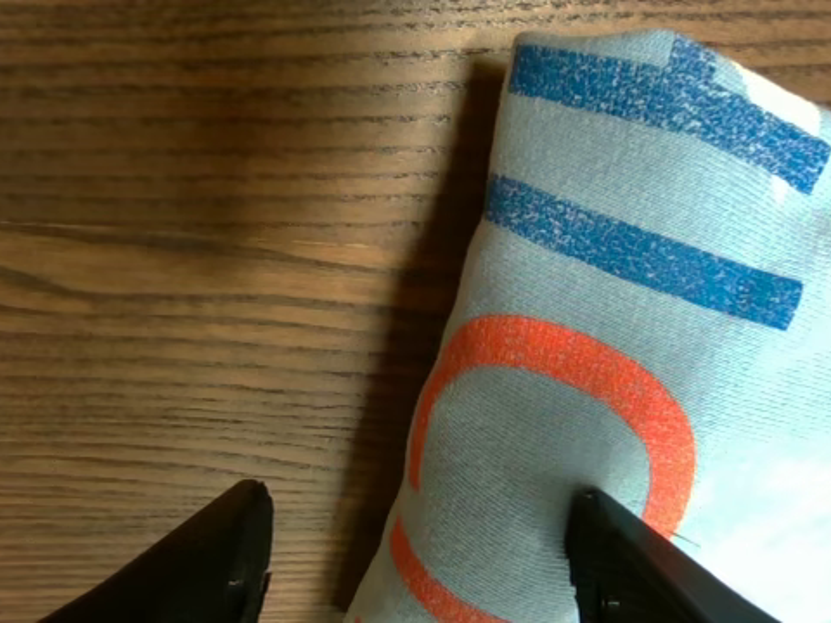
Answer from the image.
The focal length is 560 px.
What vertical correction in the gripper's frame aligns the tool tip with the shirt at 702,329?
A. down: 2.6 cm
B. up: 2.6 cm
B.
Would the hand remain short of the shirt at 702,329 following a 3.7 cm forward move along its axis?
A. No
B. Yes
A.
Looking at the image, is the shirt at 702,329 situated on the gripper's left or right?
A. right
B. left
A.
